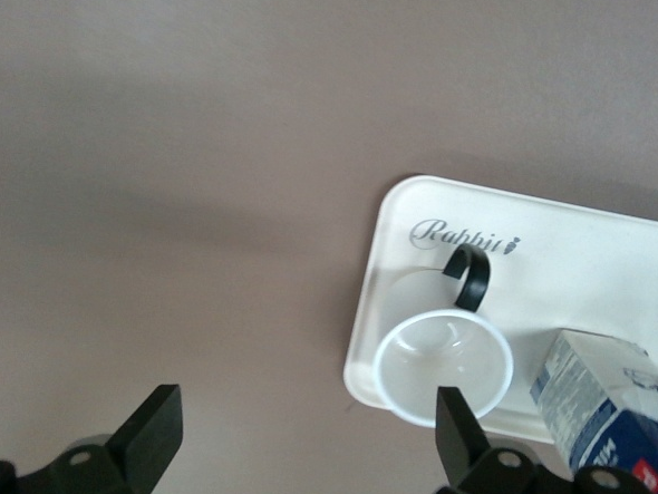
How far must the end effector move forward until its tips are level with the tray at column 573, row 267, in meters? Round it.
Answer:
about 0.19 m
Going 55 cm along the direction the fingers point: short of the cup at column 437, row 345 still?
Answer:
no
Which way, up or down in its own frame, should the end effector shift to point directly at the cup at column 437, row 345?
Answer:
down
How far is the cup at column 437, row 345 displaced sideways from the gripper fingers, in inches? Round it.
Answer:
4 in to the right
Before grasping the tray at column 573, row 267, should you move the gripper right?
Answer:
yes
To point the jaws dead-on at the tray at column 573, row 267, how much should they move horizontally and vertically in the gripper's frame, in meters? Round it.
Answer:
0.21 m to the right, then 0.03 m up
